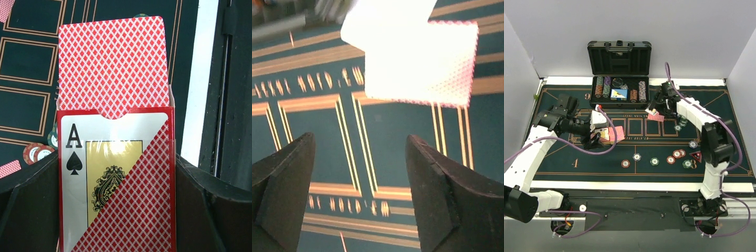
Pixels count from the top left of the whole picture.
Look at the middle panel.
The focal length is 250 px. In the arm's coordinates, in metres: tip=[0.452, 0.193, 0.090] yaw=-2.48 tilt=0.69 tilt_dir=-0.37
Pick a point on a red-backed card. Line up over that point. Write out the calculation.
Red-backed card: at (421, 63)
Spot straight below the gripper: (397, 104)
Error right in the image ≈ 0.018 m
Error up in the image ≈ 0.036 m
Image right, in the arm's axes = (cos(yaw), sin(yaw)) = (cos(-2.48), sin(-2.48)) = (-0.789, -0.614)
Image up, in the arm's axes = (-sin(yaw), cos(yaw)) = (0.614, -0.789)
Move = error right × image right + error up × image up = 0.018 × (-0.789, -0.614) + 0.036 × (0.614, -0.789) = (0.008, -0.039) m
Goal = tip + move = (0.452, 0.193) + (0.008, -0.039) = (0.460, 0.154) m
Distance to move = √(0.008² + (-0.039)²) = 0.040 m
Lined up before the move (within 0.02 m)? 0.040 ≥ 0.02, so no
